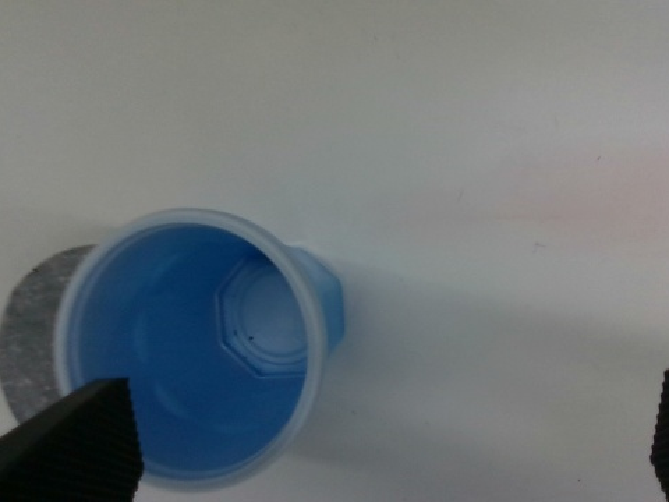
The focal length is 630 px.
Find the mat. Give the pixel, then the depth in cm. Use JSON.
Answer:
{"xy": [32, 328], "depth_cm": 26.6}

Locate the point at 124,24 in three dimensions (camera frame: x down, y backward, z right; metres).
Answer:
(-0.089, -0.255, -0.082)

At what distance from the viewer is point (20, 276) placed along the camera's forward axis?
0.880 ft

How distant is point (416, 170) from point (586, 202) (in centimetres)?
6.3

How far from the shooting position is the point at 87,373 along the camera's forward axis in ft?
0.62

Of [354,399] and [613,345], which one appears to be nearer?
[613,345]

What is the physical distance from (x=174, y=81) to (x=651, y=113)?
0.585ft

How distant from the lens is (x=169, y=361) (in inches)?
8.64

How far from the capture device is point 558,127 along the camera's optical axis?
224 mm

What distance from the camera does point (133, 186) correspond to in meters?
0.26

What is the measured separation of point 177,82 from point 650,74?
17.6cm

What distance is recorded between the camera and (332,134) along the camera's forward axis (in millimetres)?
240

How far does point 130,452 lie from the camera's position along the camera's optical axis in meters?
0.12

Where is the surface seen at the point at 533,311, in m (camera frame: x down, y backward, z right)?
(0.022, -0.227, 0.073)

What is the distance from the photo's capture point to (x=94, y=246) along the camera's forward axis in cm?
26.0

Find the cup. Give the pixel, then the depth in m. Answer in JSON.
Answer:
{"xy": [197, 364], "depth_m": 0.229}

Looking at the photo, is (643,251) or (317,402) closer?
(643,251)

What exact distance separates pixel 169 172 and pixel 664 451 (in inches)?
7.90

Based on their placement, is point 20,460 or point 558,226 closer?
point 20,460
